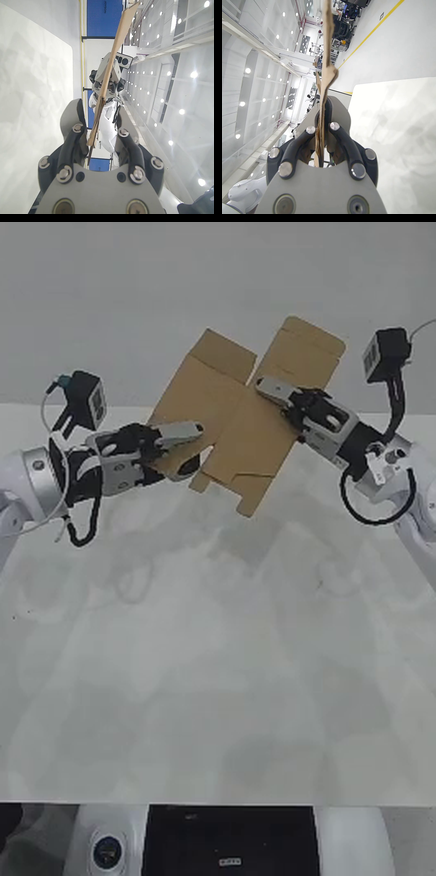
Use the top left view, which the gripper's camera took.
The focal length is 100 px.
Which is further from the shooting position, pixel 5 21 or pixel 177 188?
pixel 177 188

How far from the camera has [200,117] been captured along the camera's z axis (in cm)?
327.8

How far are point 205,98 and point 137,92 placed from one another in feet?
14.223

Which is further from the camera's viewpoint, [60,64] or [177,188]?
[177,188]

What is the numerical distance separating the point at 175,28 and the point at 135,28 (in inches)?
130.95

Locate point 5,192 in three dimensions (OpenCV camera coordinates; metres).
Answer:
(-0.254, 0.215, 0.194)

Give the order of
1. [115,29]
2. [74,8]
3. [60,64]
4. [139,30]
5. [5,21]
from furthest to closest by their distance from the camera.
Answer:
[139,30], [115,29], [74,8], [60,64], [5,21]

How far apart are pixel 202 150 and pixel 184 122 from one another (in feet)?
3.595

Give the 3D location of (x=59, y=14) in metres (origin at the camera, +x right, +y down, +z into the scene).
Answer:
(-0.735, -1.456, 1.415)

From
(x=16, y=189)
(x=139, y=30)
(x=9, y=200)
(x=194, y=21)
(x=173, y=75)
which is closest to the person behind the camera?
(x=9, y=200)

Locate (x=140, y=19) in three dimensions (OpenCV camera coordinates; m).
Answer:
(2.163, -5.651, 6.110)

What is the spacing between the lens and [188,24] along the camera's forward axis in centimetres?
320.7

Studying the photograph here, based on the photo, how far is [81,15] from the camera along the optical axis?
2.388 metres

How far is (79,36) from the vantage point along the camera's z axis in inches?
93.28

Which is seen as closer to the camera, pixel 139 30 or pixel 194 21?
pixel 194 21

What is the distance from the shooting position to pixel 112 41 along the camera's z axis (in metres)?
2.593

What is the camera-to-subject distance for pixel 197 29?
9.540 feet

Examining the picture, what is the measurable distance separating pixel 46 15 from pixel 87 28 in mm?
1755

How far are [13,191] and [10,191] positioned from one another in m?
0.012

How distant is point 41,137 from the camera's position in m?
0.350

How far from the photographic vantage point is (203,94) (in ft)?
10.427

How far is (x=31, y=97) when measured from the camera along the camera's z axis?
0.927 ft

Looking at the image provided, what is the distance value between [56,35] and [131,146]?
1.874 metres
